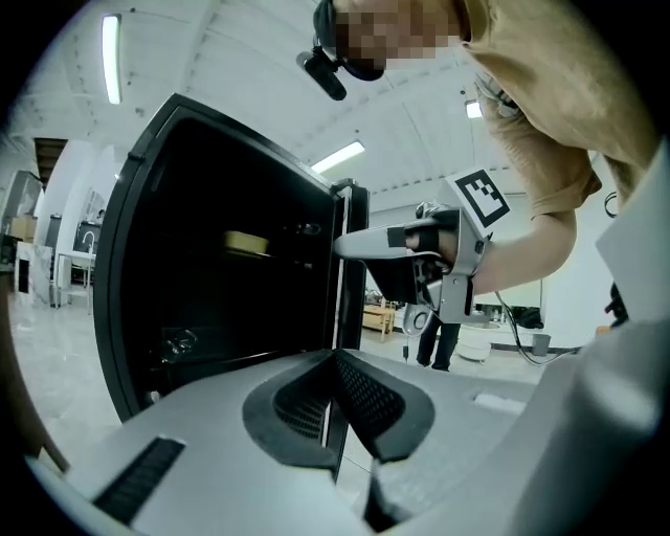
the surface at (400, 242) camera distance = 14 cm
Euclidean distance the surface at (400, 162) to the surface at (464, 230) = 313 cm
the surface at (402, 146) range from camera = 206 cm
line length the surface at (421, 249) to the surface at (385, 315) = 283 cm
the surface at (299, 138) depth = 229 cm
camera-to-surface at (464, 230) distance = 12 cm
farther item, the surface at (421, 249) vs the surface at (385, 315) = the surface at (385, 315)
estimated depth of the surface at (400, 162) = 242 cm
